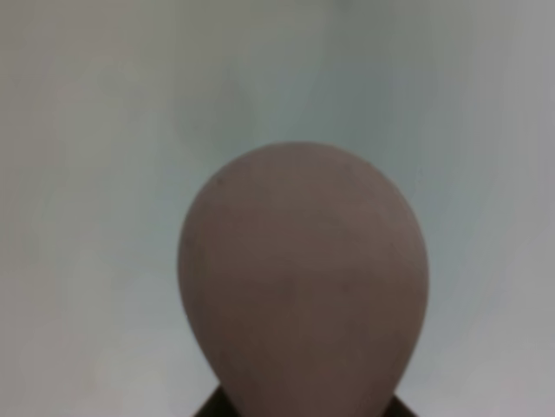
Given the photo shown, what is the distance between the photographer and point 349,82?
260 millimetres

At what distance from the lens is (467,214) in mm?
262

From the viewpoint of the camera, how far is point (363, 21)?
25.8cm

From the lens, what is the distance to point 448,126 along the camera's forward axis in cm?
26.0

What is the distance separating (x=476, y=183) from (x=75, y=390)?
22.5 centimetres

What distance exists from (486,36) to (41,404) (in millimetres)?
286

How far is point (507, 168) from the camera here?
260 millimetres

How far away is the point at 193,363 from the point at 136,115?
127 millimetres

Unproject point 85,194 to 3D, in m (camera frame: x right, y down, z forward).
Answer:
(-0.097, -0.007, 0.265)

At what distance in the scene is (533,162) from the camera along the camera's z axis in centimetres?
26.0

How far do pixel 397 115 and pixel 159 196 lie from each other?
12.4 centimetres

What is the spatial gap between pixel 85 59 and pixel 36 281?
11.3cm

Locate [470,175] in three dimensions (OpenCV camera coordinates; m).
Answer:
(0.094, -0.017, 0.261)

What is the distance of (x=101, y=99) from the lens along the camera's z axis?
0.860 ft

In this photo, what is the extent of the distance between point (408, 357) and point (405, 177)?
88mm

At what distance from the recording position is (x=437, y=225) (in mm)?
262

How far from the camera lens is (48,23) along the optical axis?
26.0 centimetres

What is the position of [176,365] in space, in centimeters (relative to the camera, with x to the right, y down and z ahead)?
(-5.2, 7.9, 26.8)
